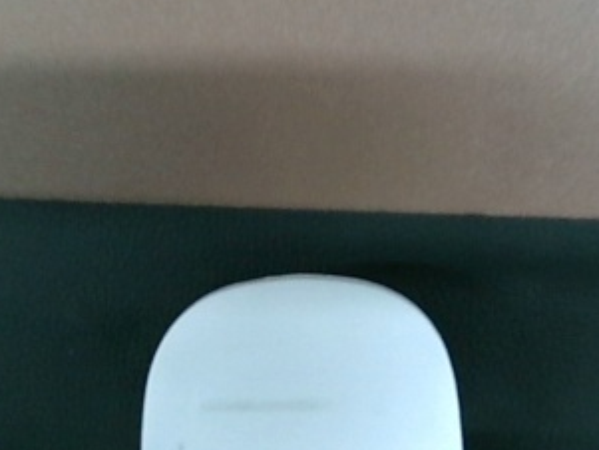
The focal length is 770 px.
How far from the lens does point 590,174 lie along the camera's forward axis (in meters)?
0.151

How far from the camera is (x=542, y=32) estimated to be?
0.146m

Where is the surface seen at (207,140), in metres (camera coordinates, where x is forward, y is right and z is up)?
(0.160, -0.018, 0.017)

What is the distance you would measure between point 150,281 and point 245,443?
0.045 m

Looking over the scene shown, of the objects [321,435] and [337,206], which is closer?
[321,435]

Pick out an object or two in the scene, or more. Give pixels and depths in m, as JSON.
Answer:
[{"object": "white mouse", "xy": [305, 425], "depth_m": 0.140}]

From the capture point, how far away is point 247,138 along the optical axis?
15.8 cm

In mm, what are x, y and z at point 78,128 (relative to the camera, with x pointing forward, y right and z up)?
(162, -45, 20)

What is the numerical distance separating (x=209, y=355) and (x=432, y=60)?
0.231 ft

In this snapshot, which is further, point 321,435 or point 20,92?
point 20,92

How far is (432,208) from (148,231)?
60 mm

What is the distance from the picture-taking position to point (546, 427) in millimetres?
166

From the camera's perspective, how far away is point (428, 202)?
15.7 centimetres

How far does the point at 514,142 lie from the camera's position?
152 mm

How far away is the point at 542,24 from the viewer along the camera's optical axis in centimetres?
14.5

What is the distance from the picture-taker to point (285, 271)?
0.164m

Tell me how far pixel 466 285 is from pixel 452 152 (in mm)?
29
